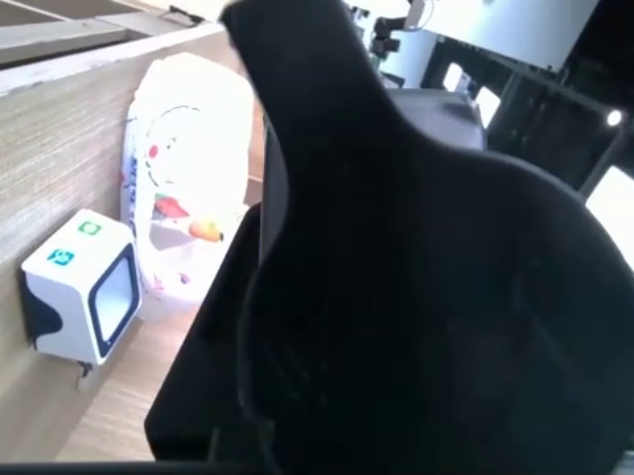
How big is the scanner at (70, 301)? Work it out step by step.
Actual size ~ 14.6 cm
Endpoints: (38, 352), (122, 223)
Apparent size = sqrt((122 - 38)**2 + (352 - 223)**2) = 154 px
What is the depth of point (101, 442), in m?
0.559
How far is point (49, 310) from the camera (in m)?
0.371
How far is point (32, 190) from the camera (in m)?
0.329
